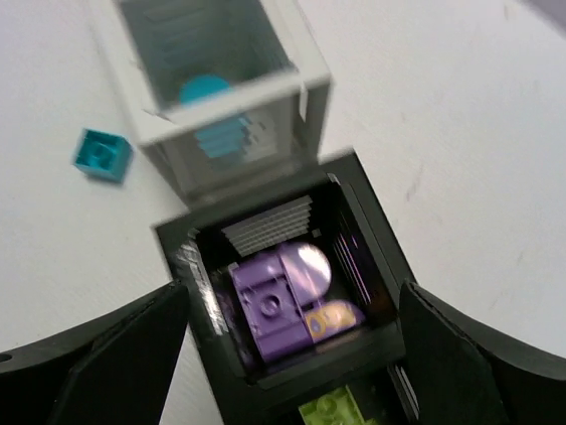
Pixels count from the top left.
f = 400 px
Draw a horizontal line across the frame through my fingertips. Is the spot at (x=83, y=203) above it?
Yes
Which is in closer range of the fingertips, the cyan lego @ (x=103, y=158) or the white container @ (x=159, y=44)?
The white container
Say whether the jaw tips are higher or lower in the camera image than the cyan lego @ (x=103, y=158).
Lower
